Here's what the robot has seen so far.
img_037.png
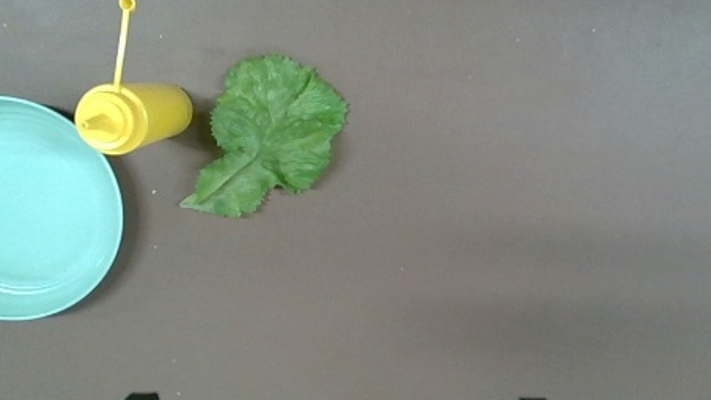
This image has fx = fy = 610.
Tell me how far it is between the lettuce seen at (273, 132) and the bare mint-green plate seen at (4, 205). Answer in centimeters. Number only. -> 24.9
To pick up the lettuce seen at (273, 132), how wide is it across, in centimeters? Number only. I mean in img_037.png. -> 10.8
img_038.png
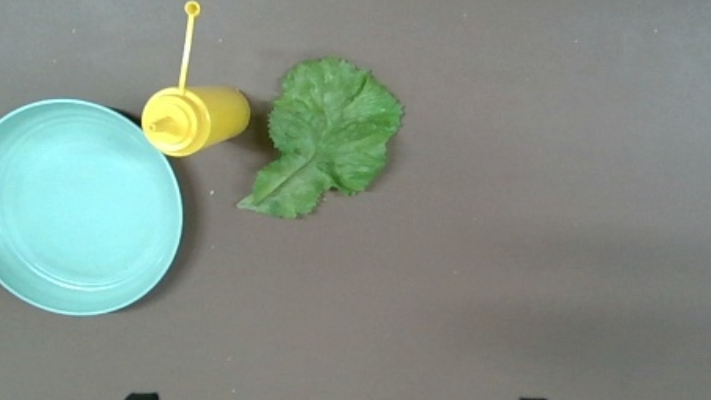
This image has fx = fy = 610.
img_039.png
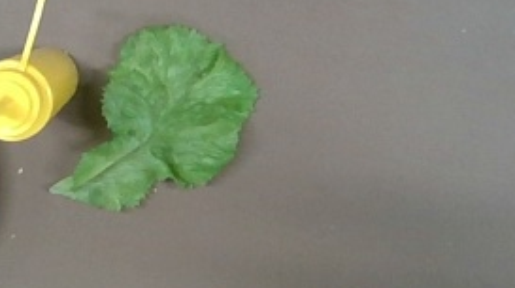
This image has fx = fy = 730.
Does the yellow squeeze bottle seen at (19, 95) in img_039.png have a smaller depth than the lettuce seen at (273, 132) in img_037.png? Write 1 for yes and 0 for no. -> 1
